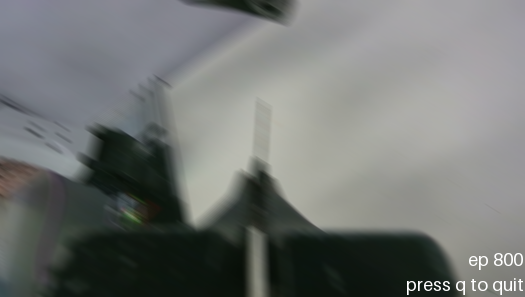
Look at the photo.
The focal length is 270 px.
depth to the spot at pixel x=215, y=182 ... 45.0 centimetres.
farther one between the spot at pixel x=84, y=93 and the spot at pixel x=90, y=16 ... The spot at pixel x=84, y=93.
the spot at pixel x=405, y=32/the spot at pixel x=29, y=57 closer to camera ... The spot at pixel x=405, y=32.
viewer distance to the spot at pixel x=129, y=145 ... 40.5 centimetres.
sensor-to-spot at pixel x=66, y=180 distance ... 64.3 centimetres.
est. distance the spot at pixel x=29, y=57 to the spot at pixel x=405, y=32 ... 71.8 centimetres.
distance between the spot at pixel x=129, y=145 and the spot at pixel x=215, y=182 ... 14.4 centimetres.
